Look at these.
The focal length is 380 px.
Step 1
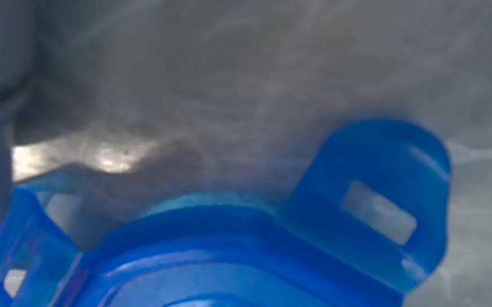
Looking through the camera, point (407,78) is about 7.2 cm away.
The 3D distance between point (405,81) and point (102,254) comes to 6.6 cm.
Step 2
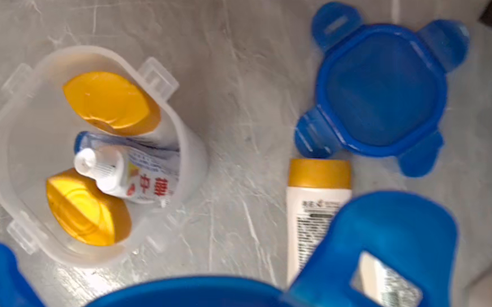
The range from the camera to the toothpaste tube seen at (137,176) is 17.3 cm.
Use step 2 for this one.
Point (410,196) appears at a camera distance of 8.4 cm.
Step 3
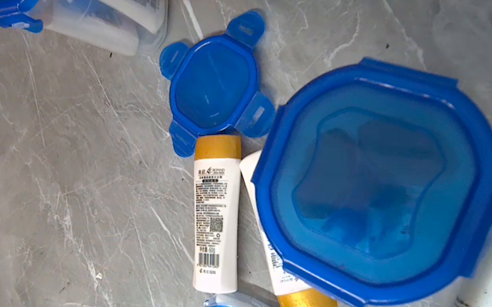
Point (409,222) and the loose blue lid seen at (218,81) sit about 22.6 cm from each other.
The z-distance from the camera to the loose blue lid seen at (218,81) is 33.4 cm.
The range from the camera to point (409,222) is 14.1 cm.
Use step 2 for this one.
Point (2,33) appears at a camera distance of 28.4 cm.
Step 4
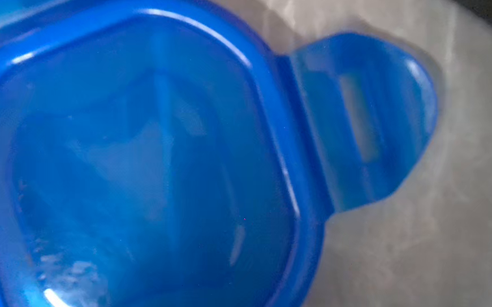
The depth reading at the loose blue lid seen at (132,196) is 8.3 cm.
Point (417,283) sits 9.4 cm from the camera.
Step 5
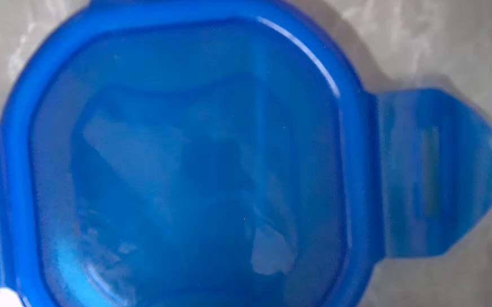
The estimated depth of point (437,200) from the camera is 8.3 cm.
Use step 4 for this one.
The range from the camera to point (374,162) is 8.4 cm.
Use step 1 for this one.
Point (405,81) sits 7.2 cm from the camera.
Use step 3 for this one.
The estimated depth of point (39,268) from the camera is 39.7 cm.
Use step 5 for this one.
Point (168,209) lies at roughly 8.2 cm from the camera.
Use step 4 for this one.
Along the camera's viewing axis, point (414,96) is 8.5 cm out.
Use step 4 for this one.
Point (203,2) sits 8.3 cm from the camera.
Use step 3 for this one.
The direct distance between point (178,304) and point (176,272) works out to 2.7 cm.
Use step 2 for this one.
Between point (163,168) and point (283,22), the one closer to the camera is point (163,168).
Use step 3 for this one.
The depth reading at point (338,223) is 14.9 cm.
